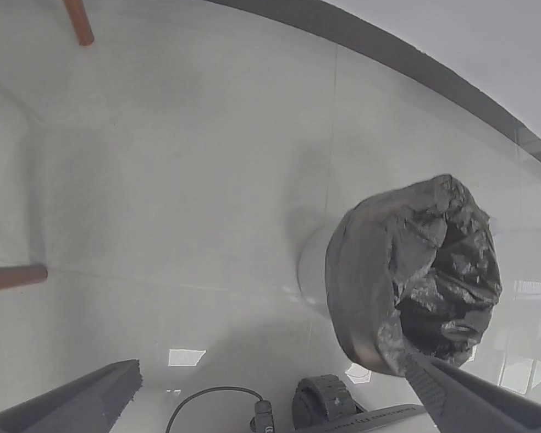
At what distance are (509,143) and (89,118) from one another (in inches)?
46.01

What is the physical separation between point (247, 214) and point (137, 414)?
0.39 metres

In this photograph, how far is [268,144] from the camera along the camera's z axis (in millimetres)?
490

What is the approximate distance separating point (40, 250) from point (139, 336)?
0.674ft

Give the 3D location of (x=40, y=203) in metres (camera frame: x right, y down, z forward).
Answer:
(-0.352, -0.021, 0.363)

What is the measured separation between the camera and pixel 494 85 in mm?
561

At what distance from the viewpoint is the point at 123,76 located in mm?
415

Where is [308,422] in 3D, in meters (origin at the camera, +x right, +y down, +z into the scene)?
(0.062, 0.331, 0.394)

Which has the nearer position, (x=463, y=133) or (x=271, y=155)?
(x=271, y=155)

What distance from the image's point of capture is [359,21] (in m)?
0.48

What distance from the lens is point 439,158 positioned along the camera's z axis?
63.5 centimetres

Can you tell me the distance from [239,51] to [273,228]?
33.2cm

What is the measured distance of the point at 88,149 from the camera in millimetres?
392

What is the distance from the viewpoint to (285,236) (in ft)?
1.60

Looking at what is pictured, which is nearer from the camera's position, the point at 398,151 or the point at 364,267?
the point at 364,267

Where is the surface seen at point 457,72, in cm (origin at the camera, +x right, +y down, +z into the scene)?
(44.5, -34.4, 56.0)

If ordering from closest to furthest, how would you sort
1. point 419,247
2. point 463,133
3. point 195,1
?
1. point 419,247
2. point 195,1
3. point 463,133

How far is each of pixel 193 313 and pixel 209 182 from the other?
0.21m

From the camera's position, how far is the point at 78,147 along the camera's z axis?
387mm

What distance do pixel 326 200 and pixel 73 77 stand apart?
494mm

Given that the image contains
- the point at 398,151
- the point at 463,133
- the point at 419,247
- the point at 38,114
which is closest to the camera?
the point at 419,247

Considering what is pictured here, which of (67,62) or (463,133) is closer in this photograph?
(67,62)

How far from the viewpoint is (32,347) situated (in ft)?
1.11
